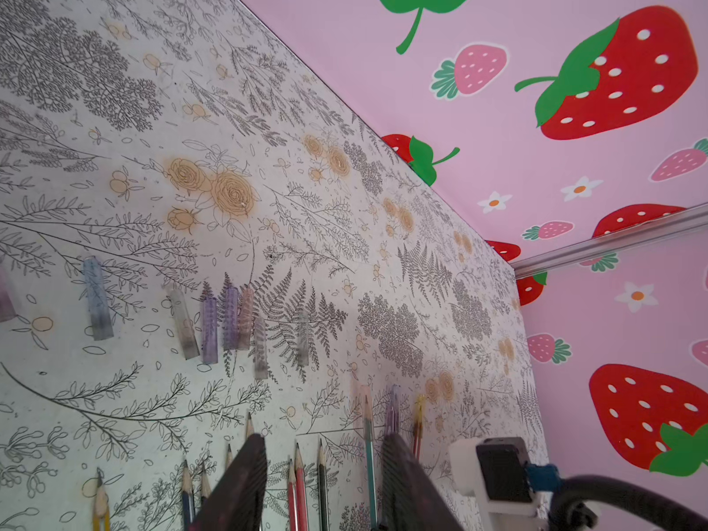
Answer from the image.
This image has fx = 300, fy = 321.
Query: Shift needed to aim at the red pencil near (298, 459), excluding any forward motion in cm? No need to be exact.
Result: Left: 2 centimeters, down: 15 centimeters.
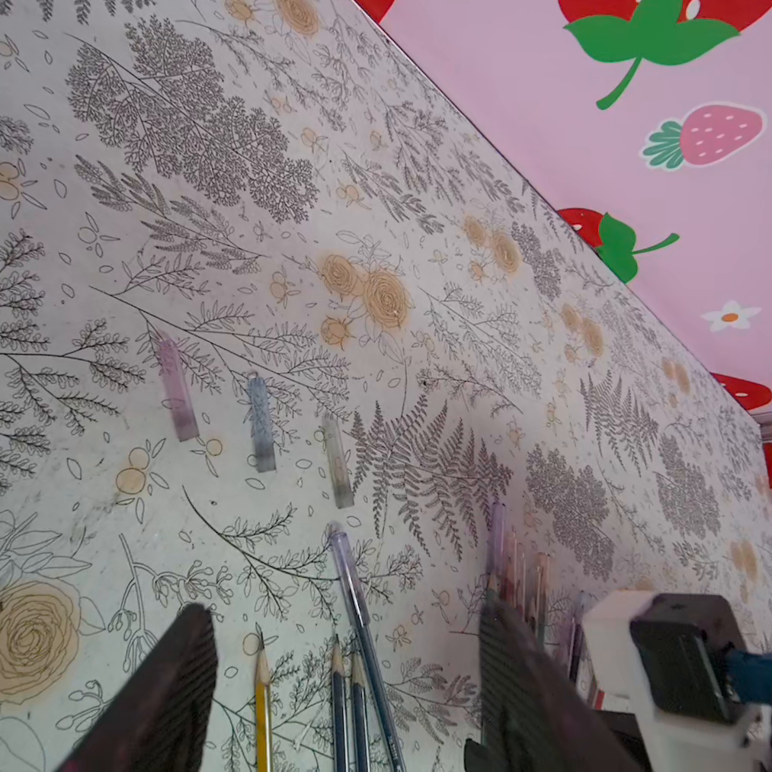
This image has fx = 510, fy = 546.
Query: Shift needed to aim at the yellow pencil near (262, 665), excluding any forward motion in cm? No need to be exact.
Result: Left: 4 centimeters, down: 15 centimeters.
